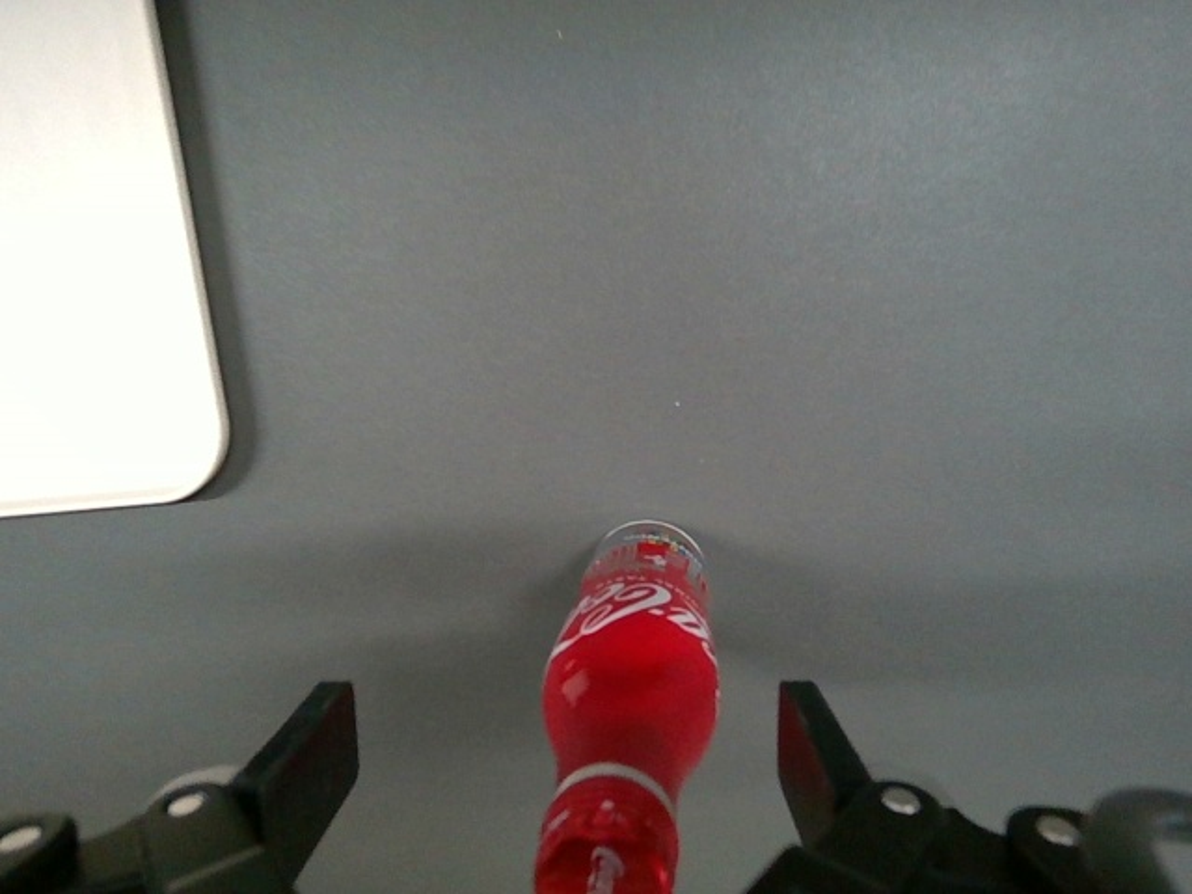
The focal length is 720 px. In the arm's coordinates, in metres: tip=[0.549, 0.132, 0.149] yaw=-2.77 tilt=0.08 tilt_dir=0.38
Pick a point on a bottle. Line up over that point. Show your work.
Bottle: at (634, 697)
Spot straight below the gripper: (582, 620)
Offset right in the picture ≈ 0.015 m
Offset up in the picture ≈ -0.009 m
Picture right, in the arm's axes = (cos(yaw), sin(yaw)) = (cos(-2.77), sin(-2.77)) = (-0.932, -0.363)
Picture up, in the arm's axes = (-sin(yaw), cos(yaw)) = (0.363, -0.932)
Move = offset right × picture right + offset up × picture up = 0.015 × (-0.932, -0.363) + (-0.009) × (0.363, -0.932) = (-0.017, 0.003) m
Goal = tip + move = (0.549, 0.132) + (-0.017, 0.003) = (0.532, 0.135) m
Length of the move = √((-0.017)² + 0.003²) = 0.017 m
Lined up before the move (within 0.02 m)? 0.017 < 0.02, so yes
